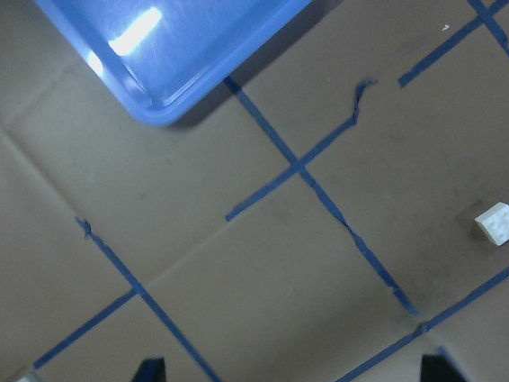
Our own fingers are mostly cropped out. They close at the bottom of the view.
[INFO] lens-to-white block near (501, 224) distance: 0.43m
[INFO] the white block near (501, 224) alignment move from the tool axis: right by 0.24m, then up by 0.02m
